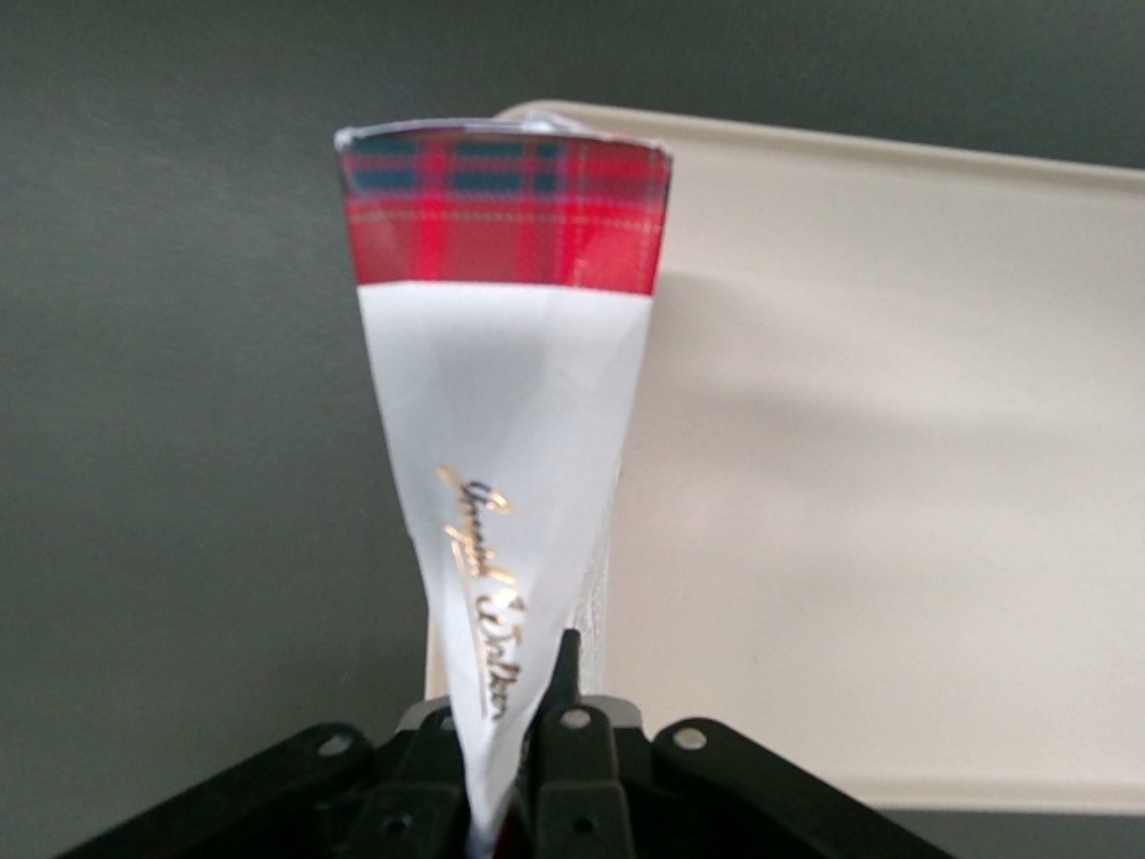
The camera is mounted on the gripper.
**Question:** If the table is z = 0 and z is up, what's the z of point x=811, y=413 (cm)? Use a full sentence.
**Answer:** Measured up from the table, point x=811, y=413 is at 0.0cm.

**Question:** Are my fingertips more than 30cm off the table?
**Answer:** no

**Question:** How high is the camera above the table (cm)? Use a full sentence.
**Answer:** The camera is 27.0cm above the table.

